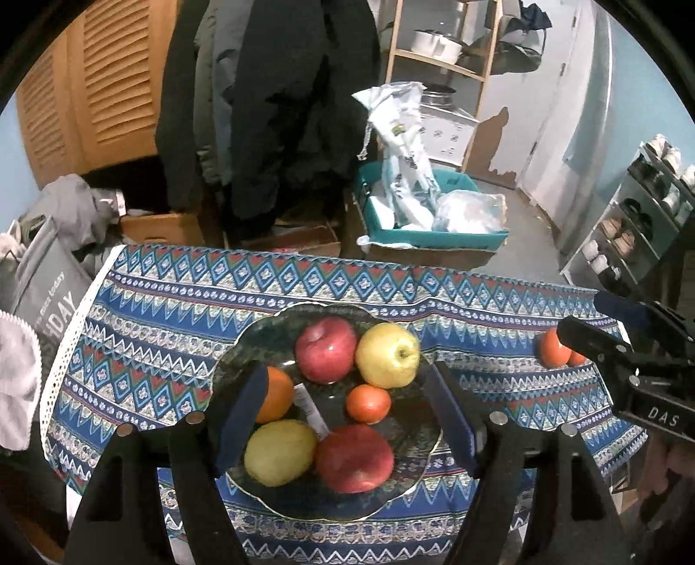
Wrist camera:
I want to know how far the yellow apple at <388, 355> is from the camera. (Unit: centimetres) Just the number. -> 24.1
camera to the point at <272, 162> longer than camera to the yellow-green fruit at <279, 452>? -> Yes
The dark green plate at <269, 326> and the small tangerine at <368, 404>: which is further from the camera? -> dark green plate
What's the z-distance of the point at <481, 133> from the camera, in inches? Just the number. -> 51.7
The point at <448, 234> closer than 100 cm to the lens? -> Yes
